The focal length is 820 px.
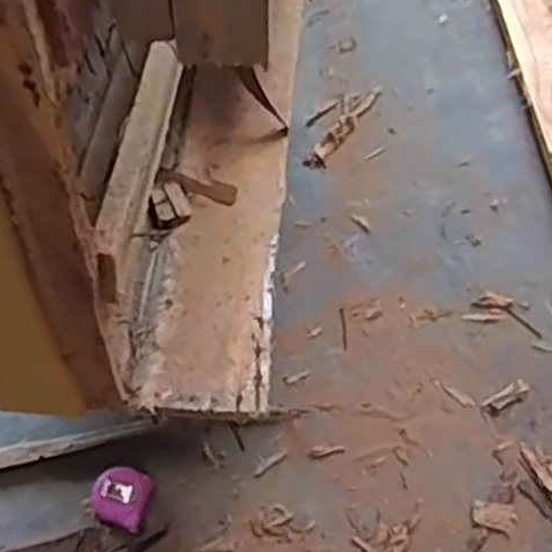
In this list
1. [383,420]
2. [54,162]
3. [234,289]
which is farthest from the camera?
[383,420]

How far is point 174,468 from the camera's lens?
33.26 inches

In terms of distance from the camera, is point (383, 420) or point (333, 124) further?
point (333, 124)

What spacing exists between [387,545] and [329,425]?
0.140 metres

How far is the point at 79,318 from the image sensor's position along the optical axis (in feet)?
2.030

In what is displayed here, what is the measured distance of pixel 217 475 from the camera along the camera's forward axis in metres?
0.847

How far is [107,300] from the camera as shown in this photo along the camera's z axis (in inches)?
24.64

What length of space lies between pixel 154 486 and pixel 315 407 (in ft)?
0.631

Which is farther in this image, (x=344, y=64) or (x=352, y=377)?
(x=344, y=64)

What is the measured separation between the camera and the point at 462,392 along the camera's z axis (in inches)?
35.64

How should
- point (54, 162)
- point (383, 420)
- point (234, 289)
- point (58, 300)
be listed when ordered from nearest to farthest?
point (54, 162) < point (58, 300) < point (234, 289) < point (383, 420)

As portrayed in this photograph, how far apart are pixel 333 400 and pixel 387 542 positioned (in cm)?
16.2

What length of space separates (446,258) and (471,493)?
286 millimetres

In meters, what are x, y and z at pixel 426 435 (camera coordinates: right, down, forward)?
(0.161, 0.172, 0.875)

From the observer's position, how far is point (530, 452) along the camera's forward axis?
0.872 m

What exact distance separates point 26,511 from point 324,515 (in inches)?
11.87

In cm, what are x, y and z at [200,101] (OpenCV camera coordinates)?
(-8.6, -19.7, 96.2)

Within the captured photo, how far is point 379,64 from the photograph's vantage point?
1.136 m

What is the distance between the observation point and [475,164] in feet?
3.479

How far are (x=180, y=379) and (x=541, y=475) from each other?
1.326 feet

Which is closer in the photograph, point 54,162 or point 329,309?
point 54,162

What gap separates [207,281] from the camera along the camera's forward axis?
0.801 m

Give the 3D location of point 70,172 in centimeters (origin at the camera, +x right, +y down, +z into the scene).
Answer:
(-12.9, -6.4, 52.2)
